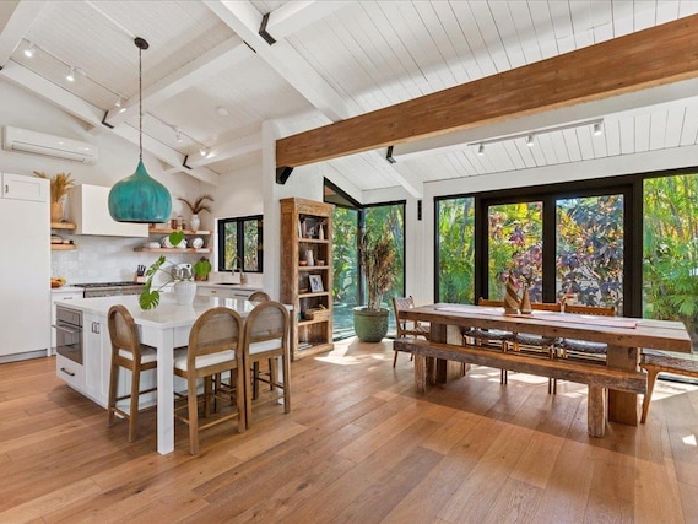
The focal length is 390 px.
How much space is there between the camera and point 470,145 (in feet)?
14.1

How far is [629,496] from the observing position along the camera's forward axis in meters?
2.05

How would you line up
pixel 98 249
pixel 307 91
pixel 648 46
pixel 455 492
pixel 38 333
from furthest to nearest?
1. pixel 98 249
2. pixel 38 333
3. pixel 307 91
4. pixel 648 46
5. pixel 455 492

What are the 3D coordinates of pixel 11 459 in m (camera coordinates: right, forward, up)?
(-2.08, 2.39, -1.22)

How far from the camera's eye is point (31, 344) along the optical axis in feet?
15.5

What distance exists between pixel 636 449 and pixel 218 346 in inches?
113

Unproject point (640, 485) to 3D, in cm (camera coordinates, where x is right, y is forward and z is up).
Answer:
(162, 215, -124)

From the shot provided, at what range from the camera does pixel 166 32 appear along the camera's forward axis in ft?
12.3

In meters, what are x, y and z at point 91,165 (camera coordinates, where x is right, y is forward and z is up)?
(-3.83, 5.75, 1.44)

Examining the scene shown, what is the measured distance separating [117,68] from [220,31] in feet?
5.43

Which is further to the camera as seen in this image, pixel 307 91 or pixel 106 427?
pixel 307 91

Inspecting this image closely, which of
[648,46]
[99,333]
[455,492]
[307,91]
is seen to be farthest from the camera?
[307,91]

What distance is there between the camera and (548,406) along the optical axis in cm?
331

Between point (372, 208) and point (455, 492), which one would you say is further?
point (372, 208)

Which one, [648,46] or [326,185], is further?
[326,185]

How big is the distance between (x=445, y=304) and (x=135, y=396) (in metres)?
3.12

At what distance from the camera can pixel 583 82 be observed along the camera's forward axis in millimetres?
2742

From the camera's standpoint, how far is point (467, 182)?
5565 mm

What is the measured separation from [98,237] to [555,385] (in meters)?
6.34

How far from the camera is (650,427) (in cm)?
292

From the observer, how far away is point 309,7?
2.92 m

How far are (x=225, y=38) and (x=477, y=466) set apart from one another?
4142mm

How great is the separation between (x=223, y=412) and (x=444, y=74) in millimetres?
3628
